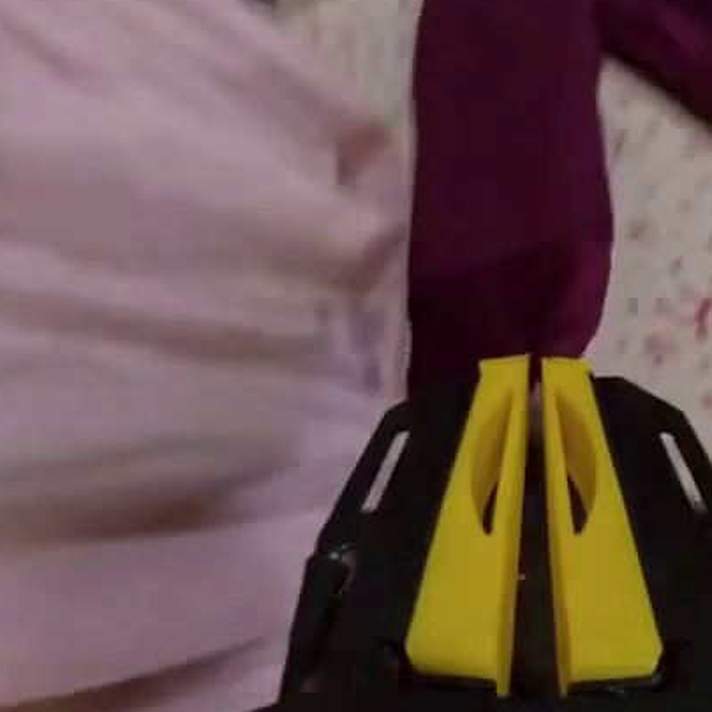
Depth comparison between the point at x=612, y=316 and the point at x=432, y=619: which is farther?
the point at x=612, y=316
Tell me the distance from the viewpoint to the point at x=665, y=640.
5.0 cm
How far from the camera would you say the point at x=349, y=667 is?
6.1 cm
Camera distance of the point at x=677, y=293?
20.7 cm
